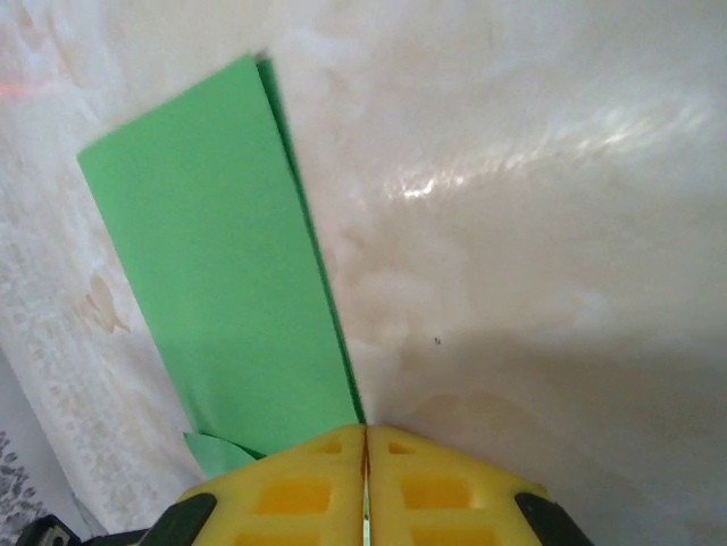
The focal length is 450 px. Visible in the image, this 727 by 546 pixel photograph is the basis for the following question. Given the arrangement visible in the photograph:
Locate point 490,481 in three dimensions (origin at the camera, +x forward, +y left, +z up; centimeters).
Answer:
(6.8, -1.9, -3.1)

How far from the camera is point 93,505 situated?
1.706 feet

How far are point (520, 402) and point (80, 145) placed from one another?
0.15 meters

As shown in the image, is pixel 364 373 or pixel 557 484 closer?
pixel 557 484

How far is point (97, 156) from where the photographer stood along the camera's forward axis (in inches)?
5.54

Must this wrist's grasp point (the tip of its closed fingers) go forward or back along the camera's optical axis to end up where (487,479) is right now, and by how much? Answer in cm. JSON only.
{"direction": "back", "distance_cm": 2.5}

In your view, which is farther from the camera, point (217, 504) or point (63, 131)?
point (63, 131)

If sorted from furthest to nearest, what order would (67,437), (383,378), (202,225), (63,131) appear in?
(67,437) > (63,131) > (202,225) > (383,378)

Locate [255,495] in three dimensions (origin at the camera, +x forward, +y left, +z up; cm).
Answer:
(6.5, 1.6, -3.2)

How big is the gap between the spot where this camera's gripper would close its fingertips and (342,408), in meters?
0.01

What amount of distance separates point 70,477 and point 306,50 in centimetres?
68.5

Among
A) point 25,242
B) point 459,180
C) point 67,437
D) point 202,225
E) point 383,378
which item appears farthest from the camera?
point 67,437

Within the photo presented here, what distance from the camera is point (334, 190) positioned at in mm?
77

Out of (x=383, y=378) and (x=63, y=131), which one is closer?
(x=383, y=378)

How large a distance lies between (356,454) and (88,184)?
0.14m

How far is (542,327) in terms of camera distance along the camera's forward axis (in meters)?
0.06

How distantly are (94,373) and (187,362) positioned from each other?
0.14 meters

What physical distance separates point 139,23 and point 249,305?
0.07 metres

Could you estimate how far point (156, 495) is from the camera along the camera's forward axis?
268 mm

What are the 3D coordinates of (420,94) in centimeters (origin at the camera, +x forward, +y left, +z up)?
(6.0, -0.8, 2.5)

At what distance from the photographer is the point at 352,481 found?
0.222ft

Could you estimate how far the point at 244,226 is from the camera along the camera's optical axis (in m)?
0.10

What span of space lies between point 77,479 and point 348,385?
596 millimetres

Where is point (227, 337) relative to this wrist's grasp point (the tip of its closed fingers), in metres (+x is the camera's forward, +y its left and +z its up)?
(0.033, 0.039, 0.018)

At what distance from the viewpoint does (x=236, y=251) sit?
4.20 inches

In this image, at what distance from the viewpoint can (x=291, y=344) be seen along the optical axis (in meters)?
0.10

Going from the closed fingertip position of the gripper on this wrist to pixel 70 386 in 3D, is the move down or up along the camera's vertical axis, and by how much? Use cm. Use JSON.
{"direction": "down", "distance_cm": 4.5}
